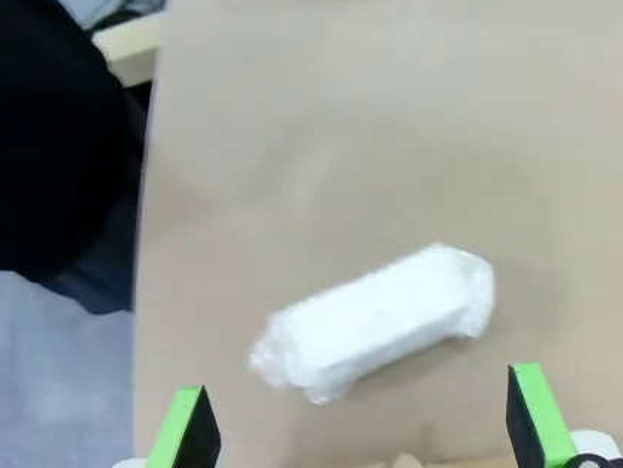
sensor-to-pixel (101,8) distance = 212 centimetres
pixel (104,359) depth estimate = 157 centimetres
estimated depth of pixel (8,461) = 151 centimetres
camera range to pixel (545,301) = 42 centimetres
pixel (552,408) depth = 12 centimetres
